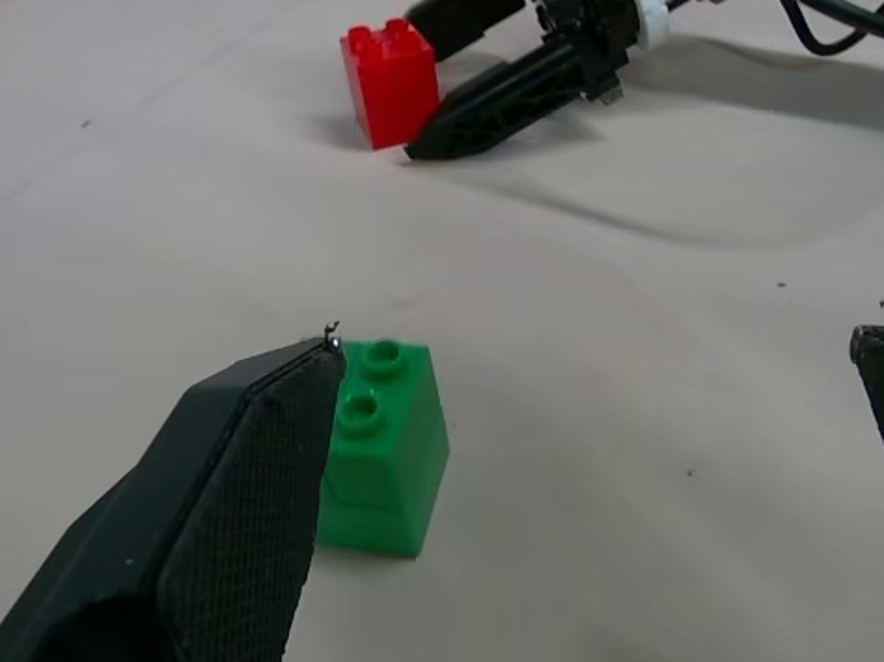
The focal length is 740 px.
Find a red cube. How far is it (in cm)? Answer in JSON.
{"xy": [388, 62], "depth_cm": 27.6}
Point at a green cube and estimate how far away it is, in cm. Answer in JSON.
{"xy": [388, 450], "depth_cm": 14.5}
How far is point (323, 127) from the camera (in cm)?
32.3
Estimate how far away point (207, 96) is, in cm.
34.9
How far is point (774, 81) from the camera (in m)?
0.344
